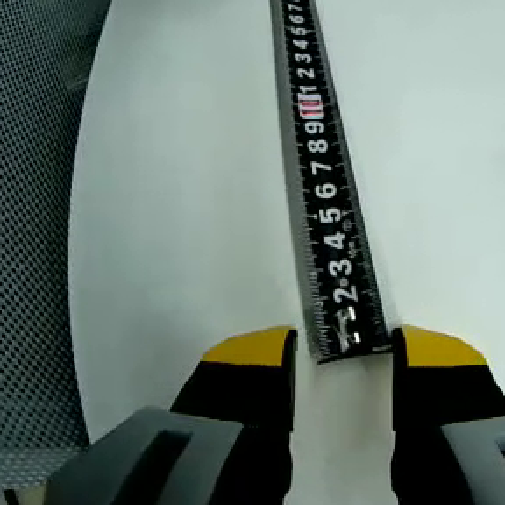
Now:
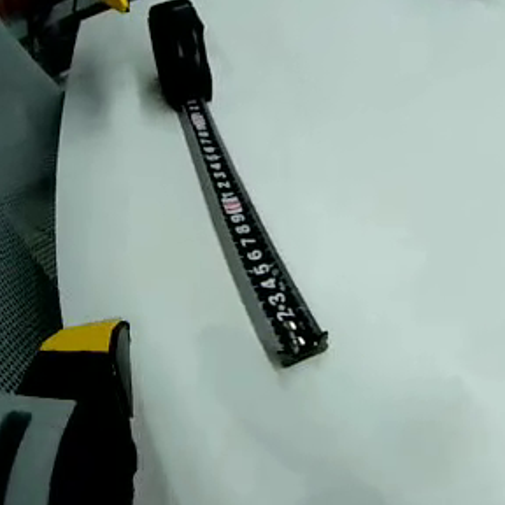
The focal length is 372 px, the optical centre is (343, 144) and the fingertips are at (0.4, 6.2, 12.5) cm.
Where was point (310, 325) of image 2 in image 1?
[375, 322]
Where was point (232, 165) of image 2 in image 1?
[322, 47]
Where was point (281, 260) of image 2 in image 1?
[359, 208]
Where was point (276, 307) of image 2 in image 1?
[335, 280]
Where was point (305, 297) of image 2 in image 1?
[378, 273]
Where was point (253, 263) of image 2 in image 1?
[320, 204]
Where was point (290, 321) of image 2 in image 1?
[349, 307]
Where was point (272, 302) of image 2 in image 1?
[332, 271]
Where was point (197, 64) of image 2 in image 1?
out of view
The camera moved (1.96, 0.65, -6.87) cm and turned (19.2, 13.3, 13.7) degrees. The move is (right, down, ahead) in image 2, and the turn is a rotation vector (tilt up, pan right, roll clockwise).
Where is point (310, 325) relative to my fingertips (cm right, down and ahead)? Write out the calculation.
In image 1: (375, 322)
Lens distortion: significant, but it mostly cancels in the depth
Without the rotation = (375, 322) rotated by (-19.2, -13.3, -13.7) degrees = (355, 503)
Disparity in y = 503 − 325 = 178 px
Pixels from centre = 503 − 144 = 359 px
Depth = (focal length × move down − pixels from centre × move ahead) / disparity = (372 × 0.65 − 359 × (-6.87)) / 178 = (241.8 − (-2466.33)) / 178 = 2708.13 / 178 = 15.2 cm
Right of the camera ≈ -1.5 cm
Down from the camera ≈ 8.1 cm
From the fingertips = (right, down, depth) − fingertips = (-1.5, 8.1, 15.2) − (0.4, 6.2, 12.5) = (-1.9, 1.9, 2.7) cm
Would closing now pinch that exact spot? no
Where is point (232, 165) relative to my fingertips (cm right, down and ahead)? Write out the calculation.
In image 1: (322, 47)
Lens distortion: too large to triangulate
Depth ≈ 24.1 cm
Right of the camera ≈ -7.4 cm
Down from the camera ≈ 1.4 cm
From the fingertips = (right, down, depth) − fingertips = (-7.4, 1.4, 24.1) − (0.4, 6.2, 12.5) = (-7.8, -4.8, 11.6) cm
Would closing now pinch that exact spot? no
